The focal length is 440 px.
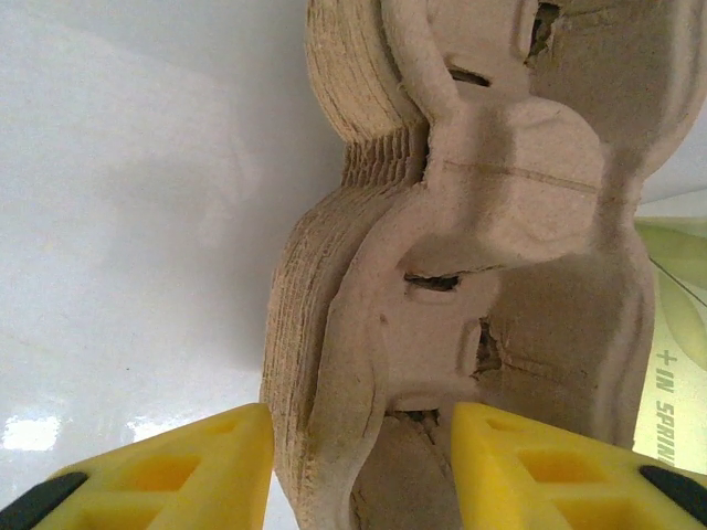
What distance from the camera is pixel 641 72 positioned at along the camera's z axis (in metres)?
0.111

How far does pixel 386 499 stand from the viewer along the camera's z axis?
0.115 m

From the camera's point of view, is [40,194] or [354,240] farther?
[40,194]

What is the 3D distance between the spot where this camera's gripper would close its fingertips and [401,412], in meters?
0.052

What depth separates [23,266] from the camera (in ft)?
0.434

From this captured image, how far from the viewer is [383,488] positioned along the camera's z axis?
118 millimetres

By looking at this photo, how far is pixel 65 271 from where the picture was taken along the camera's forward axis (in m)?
0.137

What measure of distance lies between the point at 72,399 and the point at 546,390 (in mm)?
152

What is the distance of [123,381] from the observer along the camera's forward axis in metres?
0.149

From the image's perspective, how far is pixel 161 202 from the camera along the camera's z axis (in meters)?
0.145

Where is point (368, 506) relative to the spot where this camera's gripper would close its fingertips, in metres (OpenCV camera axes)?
(0.002, 0.029, 0.020)

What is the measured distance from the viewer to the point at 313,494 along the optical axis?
0.294 feet

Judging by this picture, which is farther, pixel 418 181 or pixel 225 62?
pixel 225 62

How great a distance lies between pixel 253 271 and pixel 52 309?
2.55 inches

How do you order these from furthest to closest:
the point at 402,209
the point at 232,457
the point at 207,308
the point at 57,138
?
the point at 207,308
the point at 57,138
the point at 402,209
the point at 232,457

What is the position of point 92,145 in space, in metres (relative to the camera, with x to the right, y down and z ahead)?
(-0.082, -0.037, 0.135)

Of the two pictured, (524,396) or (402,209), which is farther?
(524,396)

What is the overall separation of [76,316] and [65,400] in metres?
0.029

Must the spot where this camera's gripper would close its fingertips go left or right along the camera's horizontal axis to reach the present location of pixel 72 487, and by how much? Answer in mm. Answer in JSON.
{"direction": "left", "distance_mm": 41}

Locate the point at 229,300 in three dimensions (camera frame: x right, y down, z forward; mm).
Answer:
(-46, 13, 159)

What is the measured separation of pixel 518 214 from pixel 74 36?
0.137 metres

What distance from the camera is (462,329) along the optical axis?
0.483 ft

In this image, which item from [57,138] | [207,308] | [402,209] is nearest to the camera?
[402,209]

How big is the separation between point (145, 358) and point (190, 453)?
0.301 ft

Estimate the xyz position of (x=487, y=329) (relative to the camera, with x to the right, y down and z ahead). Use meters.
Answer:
(0.045, 0.022, 0.147)

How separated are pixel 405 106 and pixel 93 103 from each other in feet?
0.333

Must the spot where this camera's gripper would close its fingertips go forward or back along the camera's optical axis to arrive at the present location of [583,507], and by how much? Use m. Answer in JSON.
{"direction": "back", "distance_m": 0.035}
